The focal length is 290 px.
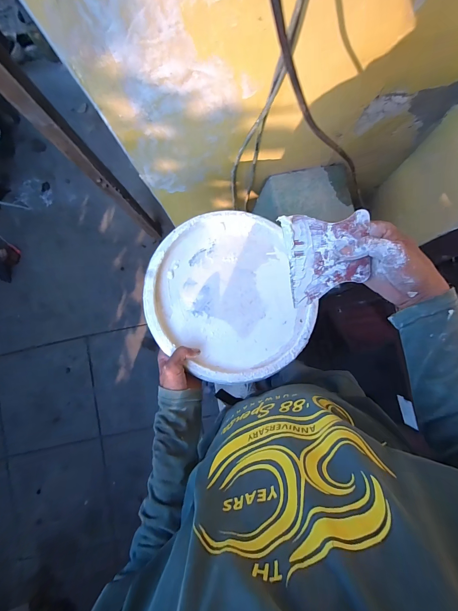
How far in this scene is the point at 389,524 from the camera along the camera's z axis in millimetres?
212

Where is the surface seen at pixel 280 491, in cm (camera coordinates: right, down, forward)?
(5.0, 17.9, 27.9)

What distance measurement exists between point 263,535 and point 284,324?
1.050 ft

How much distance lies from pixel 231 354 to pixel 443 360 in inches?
11.44

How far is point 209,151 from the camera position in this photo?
522mm

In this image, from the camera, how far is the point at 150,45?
1.038 feet

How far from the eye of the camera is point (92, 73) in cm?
33.7

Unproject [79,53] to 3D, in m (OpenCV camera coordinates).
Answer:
(-0.164, -0.275, 0.310)

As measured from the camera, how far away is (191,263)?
0.508 meters

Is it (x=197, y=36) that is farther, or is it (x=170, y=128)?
(x=170, y=128)

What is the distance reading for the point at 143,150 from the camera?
0.483 metres

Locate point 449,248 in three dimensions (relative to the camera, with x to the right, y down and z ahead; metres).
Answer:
(0.498, -0.129, 0.649)

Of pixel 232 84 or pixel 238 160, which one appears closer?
pixel 232 84

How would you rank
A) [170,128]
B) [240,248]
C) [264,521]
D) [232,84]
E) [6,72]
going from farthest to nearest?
[6,72]
[240,248]
[170,128]
[232,84]
[264,521]

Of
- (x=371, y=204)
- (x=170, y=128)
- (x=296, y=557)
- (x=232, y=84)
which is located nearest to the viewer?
(x=296, y=557)

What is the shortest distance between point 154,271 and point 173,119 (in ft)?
0.763

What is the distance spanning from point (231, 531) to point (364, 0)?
56.6 centimetres

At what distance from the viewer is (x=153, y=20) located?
0.292 meters

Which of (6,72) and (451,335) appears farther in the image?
(6,72)

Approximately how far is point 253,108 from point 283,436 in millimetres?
480

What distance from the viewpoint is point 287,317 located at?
0.514m

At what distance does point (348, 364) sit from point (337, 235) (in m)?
2.085

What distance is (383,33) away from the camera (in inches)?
14.26
